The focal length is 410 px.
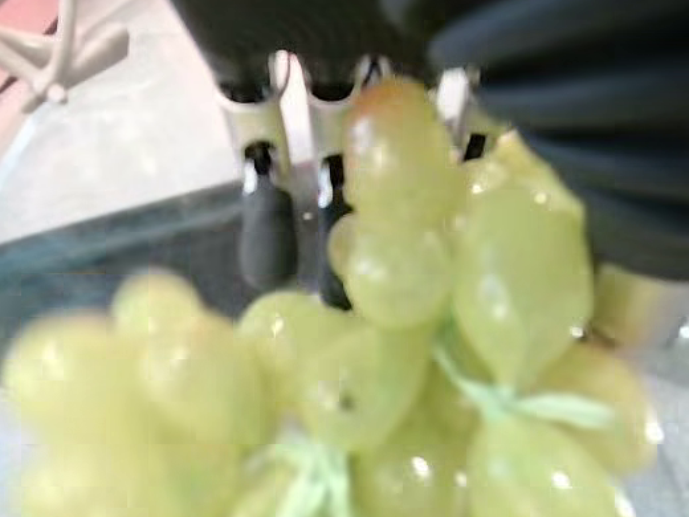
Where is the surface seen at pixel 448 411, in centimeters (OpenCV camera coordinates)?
(1.9, 2.9, 7.5)

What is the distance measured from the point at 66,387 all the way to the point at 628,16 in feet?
0.320

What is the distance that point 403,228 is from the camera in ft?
0.258

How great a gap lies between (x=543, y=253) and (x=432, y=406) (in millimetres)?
34

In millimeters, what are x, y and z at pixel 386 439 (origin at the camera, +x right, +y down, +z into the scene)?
(8, 33, 74)

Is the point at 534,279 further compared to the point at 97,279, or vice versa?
the point at 97,279

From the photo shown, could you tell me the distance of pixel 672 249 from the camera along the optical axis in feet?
0.191

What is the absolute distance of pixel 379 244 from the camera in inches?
3.04

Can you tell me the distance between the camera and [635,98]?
0.046 m

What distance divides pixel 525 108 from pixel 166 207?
21.8 centimetres

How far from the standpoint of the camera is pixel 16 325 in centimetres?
22.0

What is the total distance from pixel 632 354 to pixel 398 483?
1.93 inches

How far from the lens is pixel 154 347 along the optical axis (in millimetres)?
80

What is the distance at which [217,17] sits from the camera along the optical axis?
7.3 cm

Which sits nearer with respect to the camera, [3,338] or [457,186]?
[457,186]

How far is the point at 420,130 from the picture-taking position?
0.083m

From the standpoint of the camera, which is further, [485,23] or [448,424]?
[448,424]
